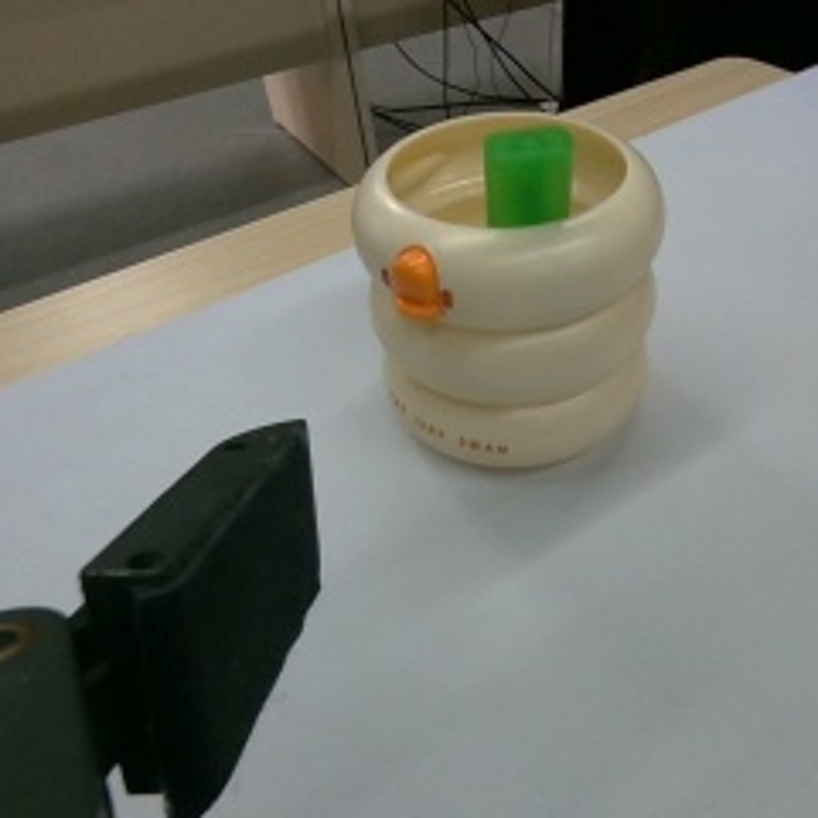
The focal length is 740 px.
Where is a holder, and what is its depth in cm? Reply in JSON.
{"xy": [509, 315], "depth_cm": 22.2}
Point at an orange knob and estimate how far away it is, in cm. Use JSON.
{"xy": [414, 284], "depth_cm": 21.5}
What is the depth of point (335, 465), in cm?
28.7
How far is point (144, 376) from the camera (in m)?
0.33
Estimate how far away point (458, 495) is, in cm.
27.4
